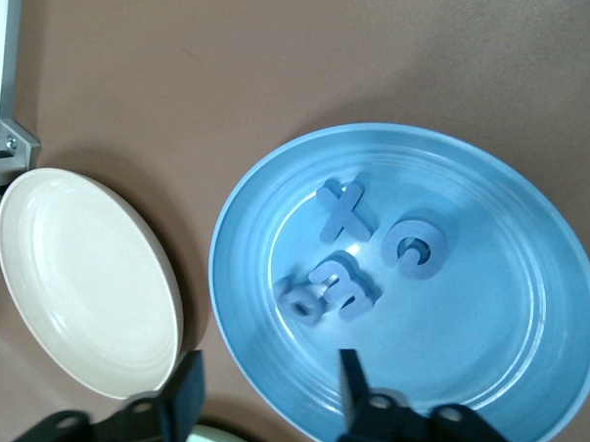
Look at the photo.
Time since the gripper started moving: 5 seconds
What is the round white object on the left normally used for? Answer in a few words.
serving food
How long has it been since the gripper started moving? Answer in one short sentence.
It has been 5 seconds since the gripper started moving.
Let me know whether the blue plate at pixel (x=471, y=333) is farther from the camera than 10 cm.
Yes
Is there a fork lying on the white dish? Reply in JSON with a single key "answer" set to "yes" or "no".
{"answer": "no"}
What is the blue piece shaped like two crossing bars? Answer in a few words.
a letter X
